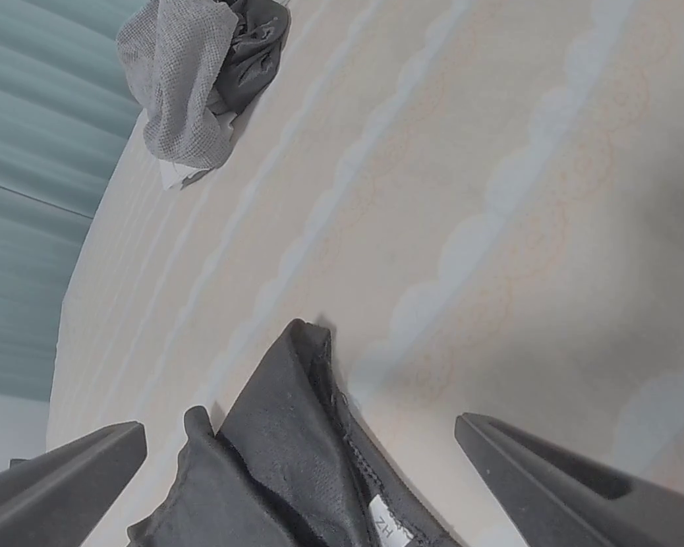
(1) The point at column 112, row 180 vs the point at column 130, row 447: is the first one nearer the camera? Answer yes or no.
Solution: no
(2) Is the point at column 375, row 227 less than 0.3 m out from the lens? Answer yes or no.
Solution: yes
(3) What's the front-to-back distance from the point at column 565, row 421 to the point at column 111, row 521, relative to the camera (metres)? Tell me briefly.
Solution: 0.194 m.
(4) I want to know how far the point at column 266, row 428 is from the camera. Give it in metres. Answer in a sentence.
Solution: It's about 0.139 m away.
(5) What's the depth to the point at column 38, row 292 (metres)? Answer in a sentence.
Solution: Its depth is about 1.374 m.
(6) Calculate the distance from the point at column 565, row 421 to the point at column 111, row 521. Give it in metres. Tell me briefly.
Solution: Just about 0.434 m.
